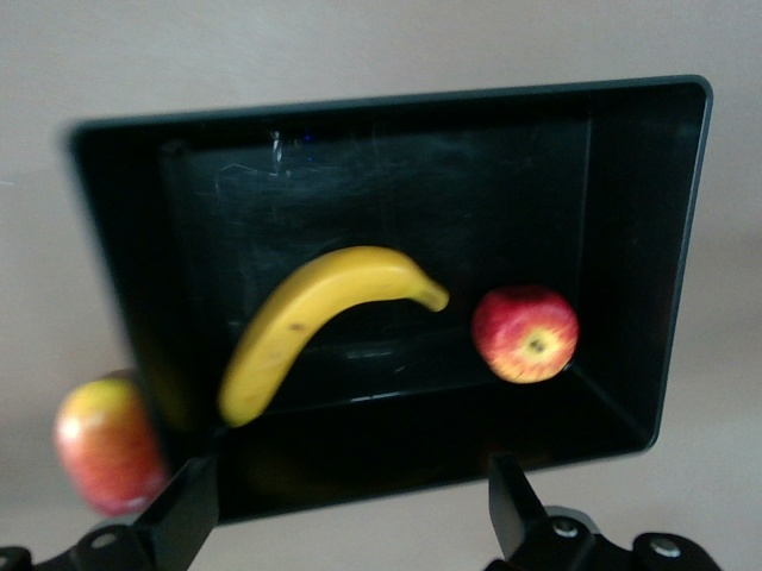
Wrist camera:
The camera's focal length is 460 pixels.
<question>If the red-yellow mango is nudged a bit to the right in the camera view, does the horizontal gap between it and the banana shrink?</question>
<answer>Yes</answer>
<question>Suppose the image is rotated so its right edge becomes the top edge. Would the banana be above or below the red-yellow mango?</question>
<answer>Above</answer>
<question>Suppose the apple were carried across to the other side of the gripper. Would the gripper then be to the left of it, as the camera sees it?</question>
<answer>No</answer>
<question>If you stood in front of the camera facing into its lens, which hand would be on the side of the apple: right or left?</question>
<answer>Left</answer>
